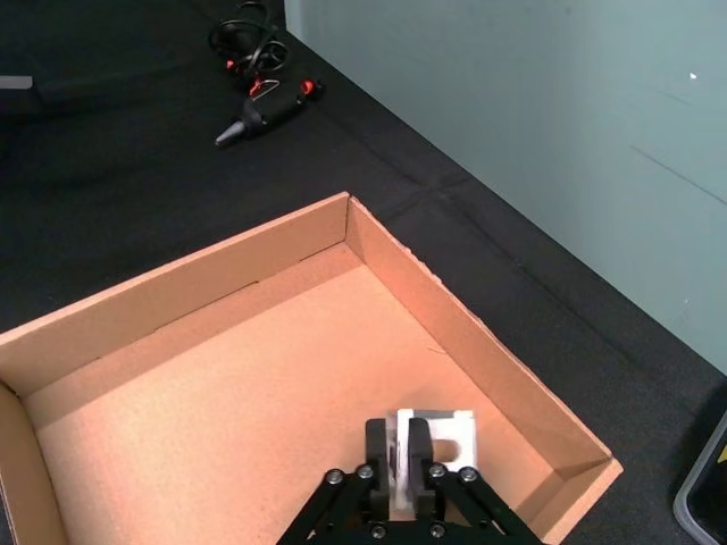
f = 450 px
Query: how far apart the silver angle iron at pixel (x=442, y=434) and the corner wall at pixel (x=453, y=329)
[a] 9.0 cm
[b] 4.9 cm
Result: [a] 9.0 cm
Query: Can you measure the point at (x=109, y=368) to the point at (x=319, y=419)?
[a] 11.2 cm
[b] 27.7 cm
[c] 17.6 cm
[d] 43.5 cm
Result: [a] 11.2 cm
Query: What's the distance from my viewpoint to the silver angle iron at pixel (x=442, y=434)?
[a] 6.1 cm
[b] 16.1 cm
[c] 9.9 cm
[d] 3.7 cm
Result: [b] 16.1 cm
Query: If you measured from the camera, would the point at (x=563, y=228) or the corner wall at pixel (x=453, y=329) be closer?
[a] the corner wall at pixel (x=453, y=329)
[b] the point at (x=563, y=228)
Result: [a] the corner wall at pixel (x=453, y=329)
